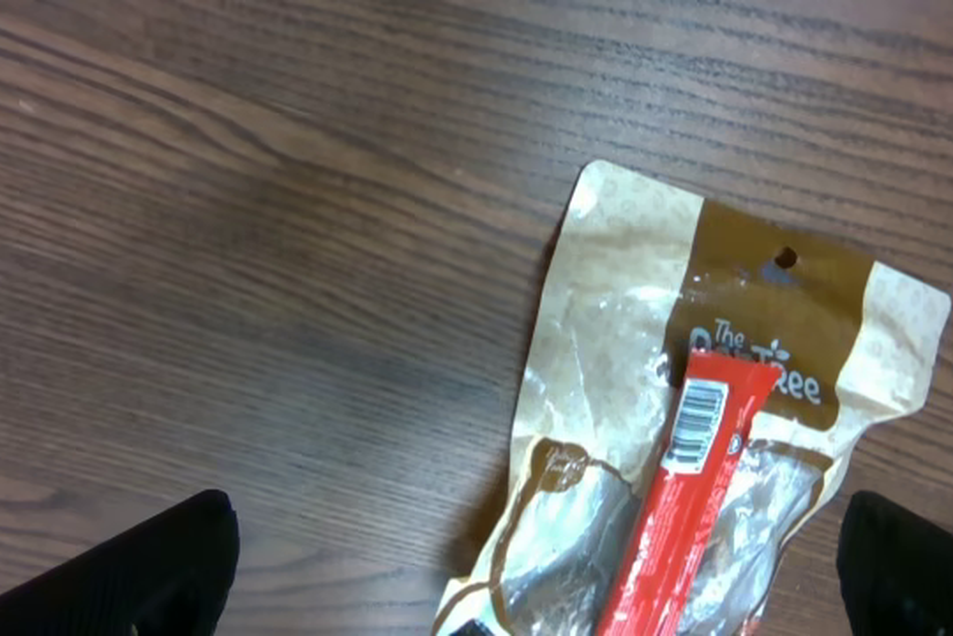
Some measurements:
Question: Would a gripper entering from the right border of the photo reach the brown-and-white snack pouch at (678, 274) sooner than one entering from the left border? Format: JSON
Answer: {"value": "yes"}

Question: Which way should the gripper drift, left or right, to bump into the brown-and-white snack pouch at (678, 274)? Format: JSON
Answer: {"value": "right"}

